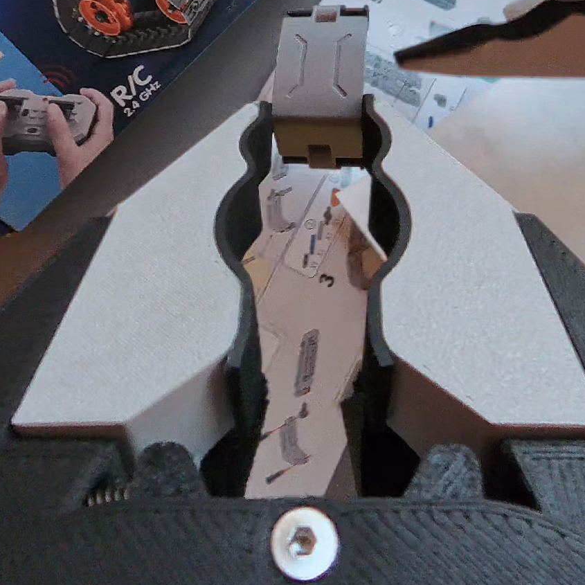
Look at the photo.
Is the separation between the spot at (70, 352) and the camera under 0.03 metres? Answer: No
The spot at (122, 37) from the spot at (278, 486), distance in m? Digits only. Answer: 0.220
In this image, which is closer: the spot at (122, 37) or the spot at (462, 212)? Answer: spot at (462, 212)
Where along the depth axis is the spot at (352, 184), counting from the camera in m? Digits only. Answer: 0.275
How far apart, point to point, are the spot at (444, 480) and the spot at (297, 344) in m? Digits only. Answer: 0.223
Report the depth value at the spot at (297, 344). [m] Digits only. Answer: 0.286
